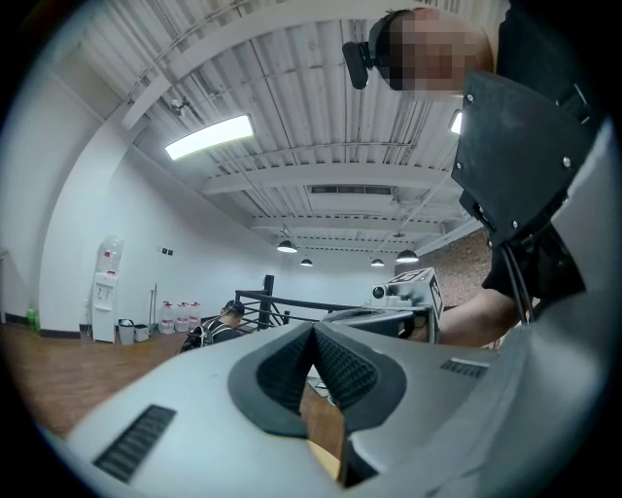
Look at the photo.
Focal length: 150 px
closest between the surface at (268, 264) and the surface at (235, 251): The surface at (235, 251)
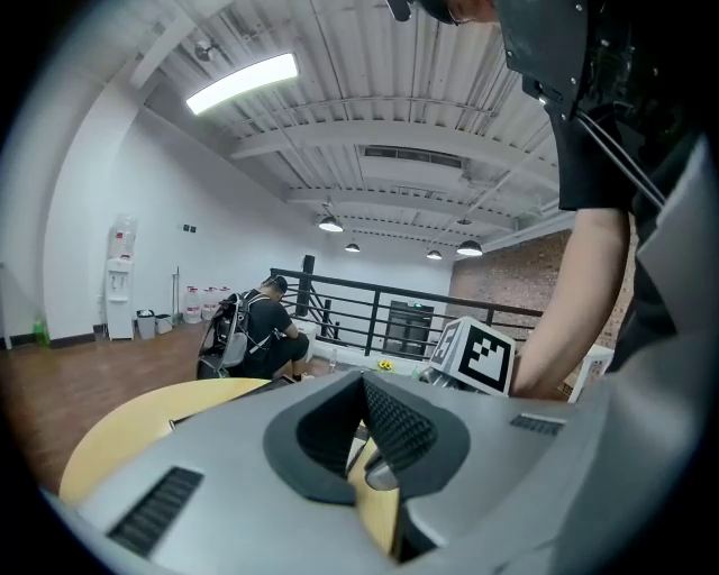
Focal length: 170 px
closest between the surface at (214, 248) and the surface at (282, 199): The surface at (214, 248)
